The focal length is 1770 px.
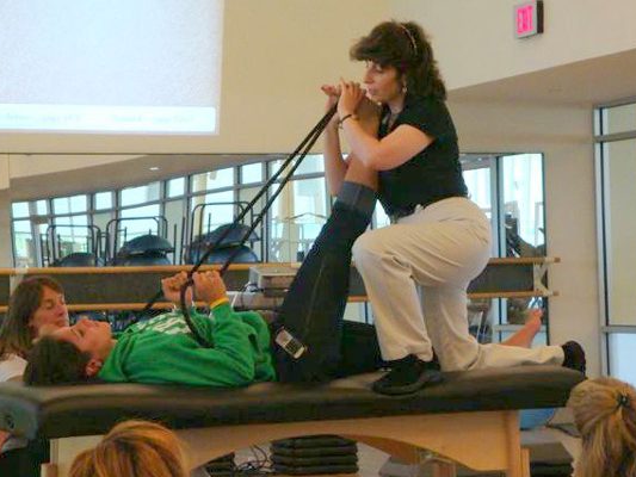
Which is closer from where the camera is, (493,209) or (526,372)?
(526,372)

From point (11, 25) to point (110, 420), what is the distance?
21.5 ft

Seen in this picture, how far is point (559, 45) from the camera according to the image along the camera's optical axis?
375 inches

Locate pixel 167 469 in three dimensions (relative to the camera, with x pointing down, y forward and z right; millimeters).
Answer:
(327, 2502, -213)

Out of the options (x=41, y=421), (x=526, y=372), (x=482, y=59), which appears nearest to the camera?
(x=41, y=421)

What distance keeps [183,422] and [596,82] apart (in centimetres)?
683

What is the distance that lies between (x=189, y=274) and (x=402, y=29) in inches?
32.2

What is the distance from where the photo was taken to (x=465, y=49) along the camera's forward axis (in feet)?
34.3

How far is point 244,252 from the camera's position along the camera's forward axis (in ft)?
36.0

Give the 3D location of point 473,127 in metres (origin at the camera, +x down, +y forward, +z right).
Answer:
(-0.72, 11.36, 1.00)

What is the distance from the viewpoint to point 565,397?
4349 millimetres

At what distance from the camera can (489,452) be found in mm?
4456

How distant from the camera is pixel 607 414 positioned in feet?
9.98

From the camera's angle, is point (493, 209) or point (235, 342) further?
point (493, 209)

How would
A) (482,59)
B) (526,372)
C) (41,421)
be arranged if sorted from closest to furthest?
(41,421) → (526,372) → (482,59)

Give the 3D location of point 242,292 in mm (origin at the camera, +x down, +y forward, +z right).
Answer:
(199, 6479, -275)

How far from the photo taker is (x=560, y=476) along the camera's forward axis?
21.1 ft

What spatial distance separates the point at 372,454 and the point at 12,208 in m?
2.61

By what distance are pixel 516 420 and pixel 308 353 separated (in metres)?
0.62

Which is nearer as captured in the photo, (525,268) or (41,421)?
(41,421)

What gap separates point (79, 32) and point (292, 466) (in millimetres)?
3334

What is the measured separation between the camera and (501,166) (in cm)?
1181

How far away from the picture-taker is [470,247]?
4.38 meters
